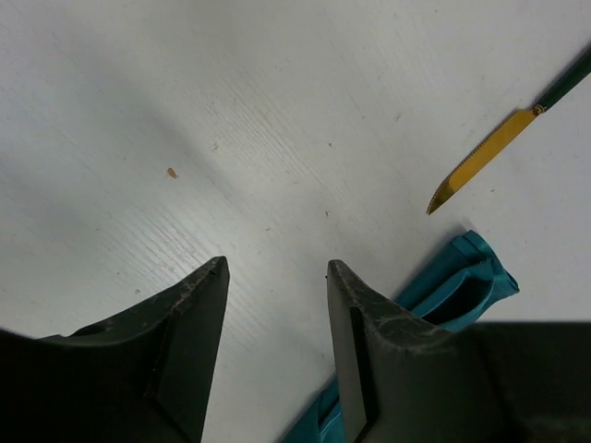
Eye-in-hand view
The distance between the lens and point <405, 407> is 5.6 centimetres.
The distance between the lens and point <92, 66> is 18.6 centimetres.
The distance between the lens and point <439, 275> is 28.9 centimetres.
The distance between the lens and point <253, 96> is 21.4 centimetres.
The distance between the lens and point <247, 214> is 23.7 centimetres.
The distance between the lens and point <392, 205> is 26.9 centimetres.
